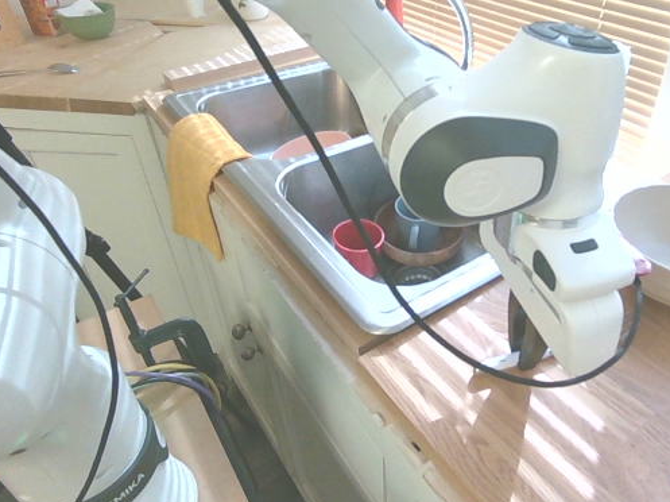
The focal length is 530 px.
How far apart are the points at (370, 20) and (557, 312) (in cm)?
27.2
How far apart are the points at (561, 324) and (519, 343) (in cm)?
14.3
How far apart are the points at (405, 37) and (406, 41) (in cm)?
0.3
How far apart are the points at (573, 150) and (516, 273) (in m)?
0.161
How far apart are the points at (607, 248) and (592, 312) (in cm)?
4.9
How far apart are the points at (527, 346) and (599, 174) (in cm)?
20.3
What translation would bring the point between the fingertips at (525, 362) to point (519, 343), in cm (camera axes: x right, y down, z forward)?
-0.7, -2.1, -0.4
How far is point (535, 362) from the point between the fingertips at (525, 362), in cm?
3.4
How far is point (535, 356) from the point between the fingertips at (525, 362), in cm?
4.4
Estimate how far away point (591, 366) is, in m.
0.420
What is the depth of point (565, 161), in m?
0.374
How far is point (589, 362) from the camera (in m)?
0.417
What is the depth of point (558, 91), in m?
0.347
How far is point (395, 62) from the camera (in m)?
0.417
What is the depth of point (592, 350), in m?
0.410
